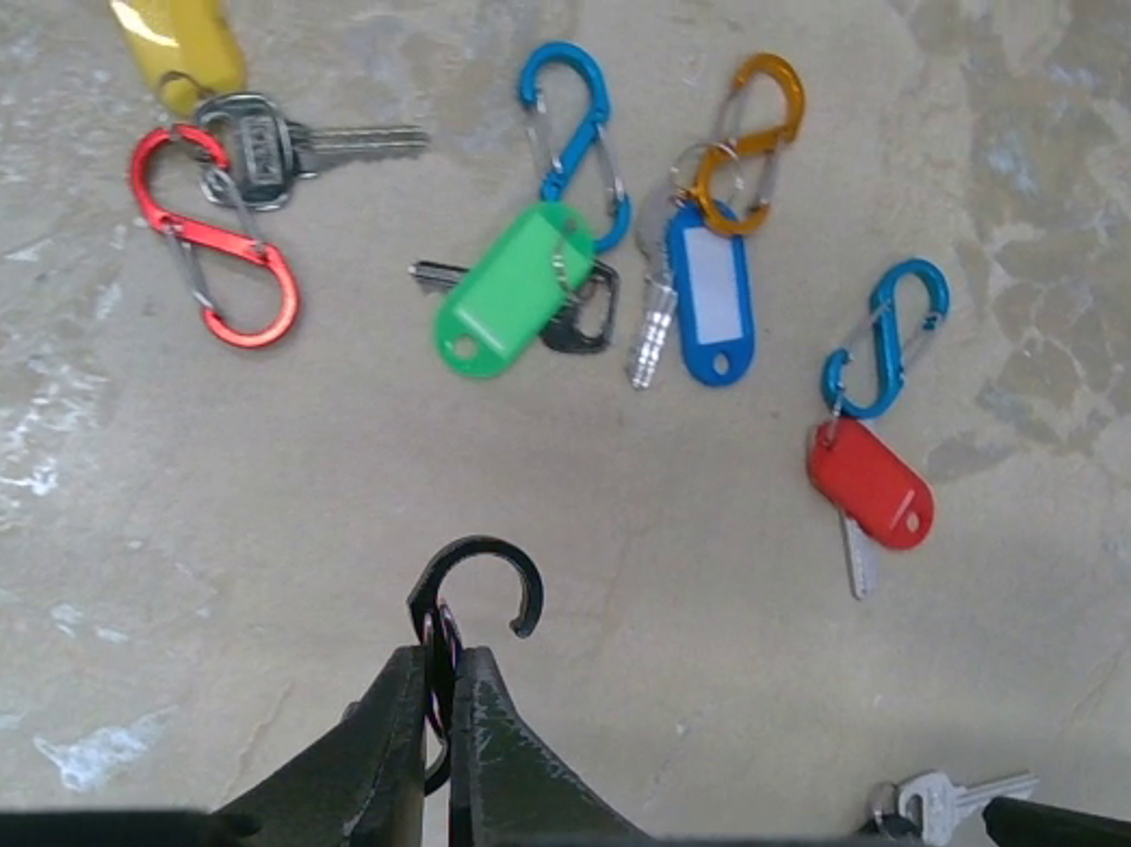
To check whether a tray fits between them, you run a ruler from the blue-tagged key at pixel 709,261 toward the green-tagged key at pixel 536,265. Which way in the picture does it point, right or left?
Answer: left
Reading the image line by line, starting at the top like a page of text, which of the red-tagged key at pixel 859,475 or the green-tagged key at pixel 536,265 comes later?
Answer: the red-tagged key
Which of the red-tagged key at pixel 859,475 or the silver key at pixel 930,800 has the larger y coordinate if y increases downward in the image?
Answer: the silver key
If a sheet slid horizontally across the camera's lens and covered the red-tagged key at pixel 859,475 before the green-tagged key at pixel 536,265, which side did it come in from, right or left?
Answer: right
